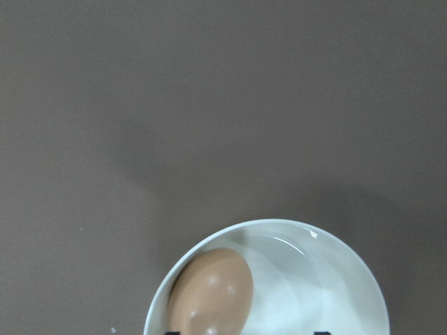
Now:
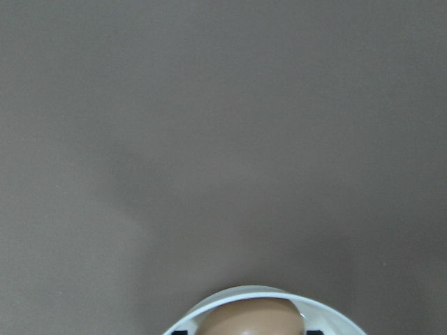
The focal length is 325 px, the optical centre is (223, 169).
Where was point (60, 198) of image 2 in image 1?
[83, 142]
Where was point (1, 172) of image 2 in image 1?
[31, 117]
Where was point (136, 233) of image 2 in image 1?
[150, 176]
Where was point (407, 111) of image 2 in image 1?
[395, 76]
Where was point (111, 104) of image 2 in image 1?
[131, 60]
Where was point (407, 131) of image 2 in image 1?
[395, 94]
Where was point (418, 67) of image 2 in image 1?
[405, 37]
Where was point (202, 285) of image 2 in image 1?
[208, 226]
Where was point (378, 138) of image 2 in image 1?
[369, 99]
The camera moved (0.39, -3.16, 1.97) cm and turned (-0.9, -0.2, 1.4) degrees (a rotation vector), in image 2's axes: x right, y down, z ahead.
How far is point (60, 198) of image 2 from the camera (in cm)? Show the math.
Same point in image 1: (83, 142)
Lens distortion: small
Without the rotation = (83, 142) rotated by (0.9, 0.2, -1.4) degrees = (83, 140)
Parallax in y = 140 - 198 = -58 px
Pixels from centre = 140 - 169 = -29 px
Depth = (focal length * move down - pixels from centre * move ahead) / parallax = (325 * (-3.16) - (-29) * 1.97) / (-58) = (-1027 - (-57.13)) / (-58) = -969.87 / (-58) = 16.7 cm
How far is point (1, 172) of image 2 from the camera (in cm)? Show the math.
Same point in image 1: (31, 117)
Lens distortion: small
Without the rotation = (31, 117) rotated by (0.9, 0.2, -1.4) degrees = (31, 117)
Parallax in y = 117 - 172 = -55 px
Pixels from centre = 117 - 169 = -52 px
Depth = (focal length * move down - pixels from centre * move ahead) / parallax = (325 * (-3.16) - (-52) * 1.97) / (-55) = (-1027 - (-102.44)) / (-55) = -924.56 / (-55) = 16.8 cm
